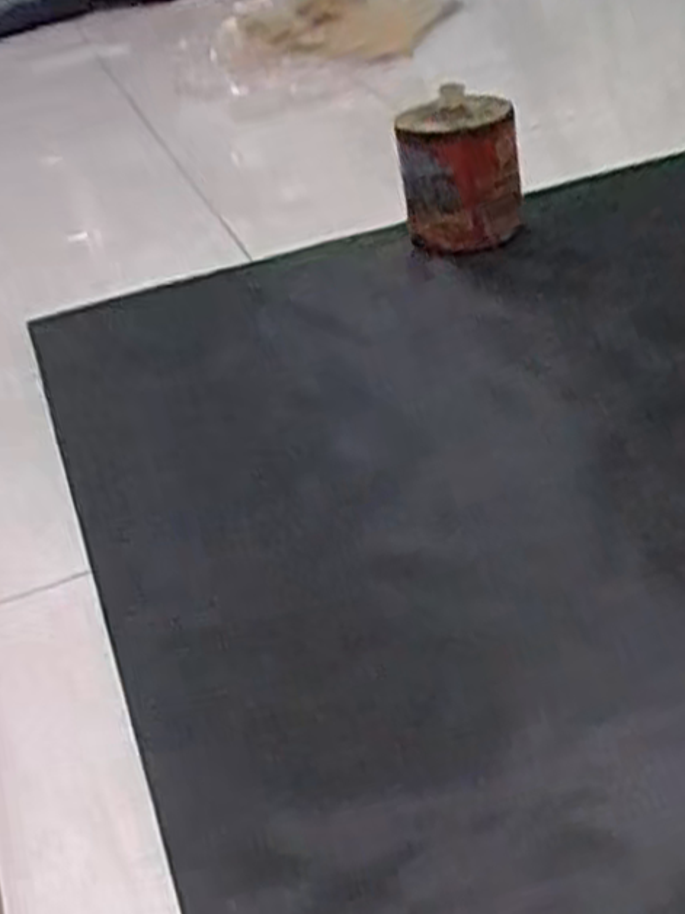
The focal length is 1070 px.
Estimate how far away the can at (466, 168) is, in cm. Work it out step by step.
Endpoints: (456, 83), (456, 255)
Physical span: about 21.4 cm
Span in pixels = 255 - 83 = 172 px
Distance = focal length * physical span / span in pixels = 1070 * 21.4 / 172 = 133.1 cm
